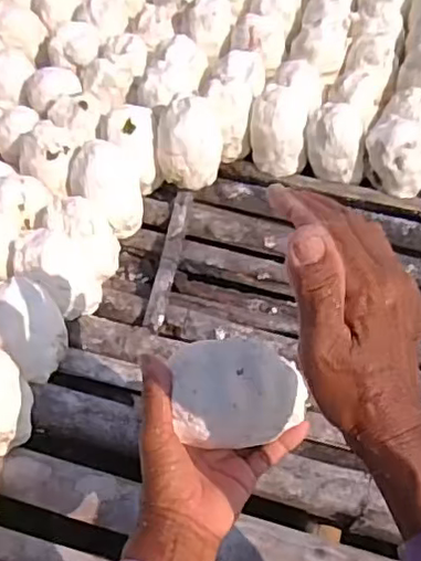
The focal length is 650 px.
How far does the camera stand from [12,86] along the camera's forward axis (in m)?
0.944

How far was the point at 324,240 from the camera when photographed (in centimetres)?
31.8

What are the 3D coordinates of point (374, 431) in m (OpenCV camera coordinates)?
(0.085, 0.079, 0.329)

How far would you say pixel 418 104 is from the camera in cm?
87.8

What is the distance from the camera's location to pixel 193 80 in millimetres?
938

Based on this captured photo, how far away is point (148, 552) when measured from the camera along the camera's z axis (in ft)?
1.325

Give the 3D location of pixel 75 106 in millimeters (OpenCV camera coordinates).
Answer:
(-169, -211, 875)

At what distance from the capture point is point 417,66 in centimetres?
91.9

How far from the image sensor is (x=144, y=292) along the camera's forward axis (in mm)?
806

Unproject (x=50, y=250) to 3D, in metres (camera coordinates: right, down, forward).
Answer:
(-0.170, -0.027, 0.711)

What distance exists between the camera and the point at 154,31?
0.999m

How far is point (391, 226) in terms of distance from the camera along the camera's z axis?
84.7 cm

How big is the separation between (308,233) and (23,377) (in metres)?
0.432
